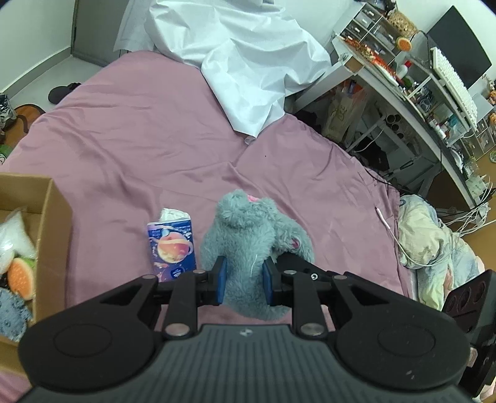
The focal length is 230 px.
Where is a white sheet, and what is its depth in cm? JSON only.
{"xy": [242, 68], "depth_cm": 52.4}
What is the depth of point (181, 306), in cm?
7.2
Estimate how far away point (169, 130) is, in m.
0.356
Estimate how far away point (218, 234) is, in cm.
15.4
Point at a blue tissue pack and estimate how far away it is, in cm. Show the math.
Location: (172, 244)
Edges: (149, 247), (193, 240)
Size in the image = sqrt((193 - 149)^2 + (247 - 240)^2) = 45 px
Physical size ≈ 4.9 cm
Distance from the camera = focal length * physical size / size in the image = 230 * 4.9 / 45 = 25.0 cm
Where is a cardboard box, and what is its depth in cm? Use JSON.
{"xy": [52, 217], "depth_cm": 16.4}
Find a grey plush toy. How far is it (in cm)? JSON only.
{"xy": [248, 229], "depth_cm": 14.7}
